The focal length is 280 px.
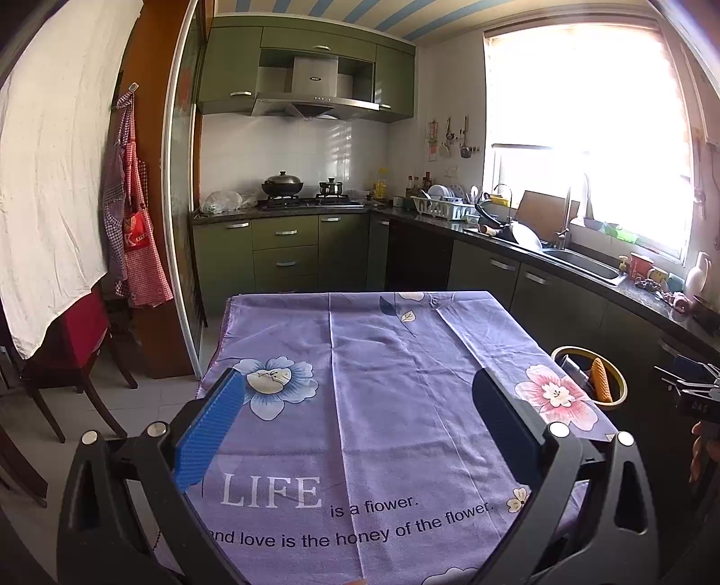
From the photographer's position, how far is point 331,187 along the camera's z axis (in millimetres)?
2071

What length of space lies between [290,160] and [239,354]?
6.849ft

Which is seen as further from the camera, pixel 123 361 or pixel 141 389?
pixel 123 361

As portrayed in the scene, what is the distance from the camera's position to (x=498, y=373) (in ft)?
1.326

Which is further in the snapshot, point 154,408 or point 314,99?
point 314,99

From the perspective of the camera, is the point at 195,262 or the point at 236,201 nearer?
the point at 195,262

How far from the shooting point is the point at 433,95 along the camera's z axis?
1.809 meters

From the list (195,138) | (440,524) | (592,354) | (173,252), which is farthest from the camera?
(195,138)

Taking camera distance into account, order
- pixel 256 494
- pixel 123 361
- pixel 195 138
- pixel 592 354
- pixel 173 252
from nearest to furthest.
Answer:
pixel 256 494
pixel 592 354
pixel 173 252
pixel 123 361
pixel 195 138

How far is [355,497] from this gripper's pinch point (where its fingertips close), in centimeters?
18.8

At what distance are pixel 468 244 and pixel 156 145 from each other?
4.879 feet

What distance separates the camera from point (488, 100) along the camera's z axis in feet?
4.583

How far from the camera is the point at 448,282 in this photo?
1367mm

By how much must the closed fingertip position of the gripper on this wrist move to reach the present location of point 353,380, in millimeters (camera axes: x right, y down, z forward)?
(-6, 90, 262)

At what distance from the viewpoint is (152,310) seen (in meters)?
1.084

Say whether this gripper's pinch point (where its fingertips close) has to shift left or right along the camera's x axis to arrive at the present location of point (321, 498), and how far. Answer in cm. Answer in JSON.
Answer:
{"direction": "left", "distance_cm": 3.5}

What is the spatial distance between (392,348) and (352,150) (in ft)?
7.507

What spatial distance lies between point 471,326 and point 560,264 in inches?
22.98

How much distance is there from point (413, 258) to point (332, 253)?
64.9 cm

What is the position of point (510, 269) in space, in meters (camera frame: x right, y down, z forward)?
(0.625, -0.102, 1.006)

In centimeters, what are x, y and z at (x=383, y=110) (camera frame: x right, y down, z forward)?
(20.6, -147.9, 186.3)

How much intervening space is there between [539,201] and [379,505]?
5.476 ft

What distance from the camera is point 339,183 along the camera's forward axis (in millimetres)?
2088

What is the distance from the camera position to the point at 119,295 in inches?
36.54

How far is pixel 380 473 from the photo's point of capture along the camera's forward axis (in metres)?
0.248

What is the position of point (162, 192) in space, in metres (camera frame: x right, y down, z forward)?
(-0.837, -0.437, 0.911)

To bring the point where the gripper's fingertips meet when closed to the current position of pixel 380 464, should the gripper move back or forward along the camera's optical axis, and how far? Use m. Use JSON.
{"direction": "forward", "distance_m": 0.129}
